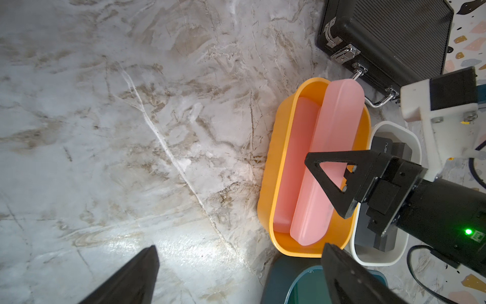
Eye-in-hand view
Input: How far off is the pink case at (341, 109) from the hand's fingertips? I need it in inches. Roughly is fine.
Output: 8in.
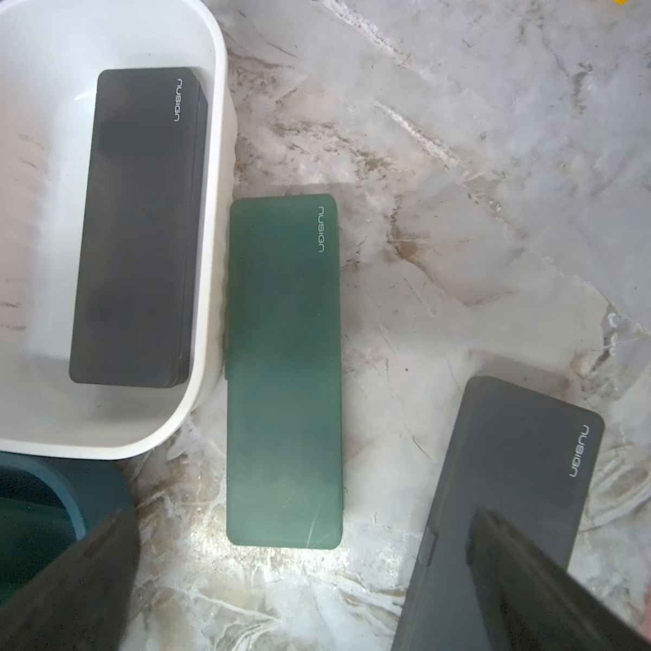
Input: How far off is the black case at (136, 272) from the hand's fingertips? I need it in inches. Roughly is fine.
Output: 7in.
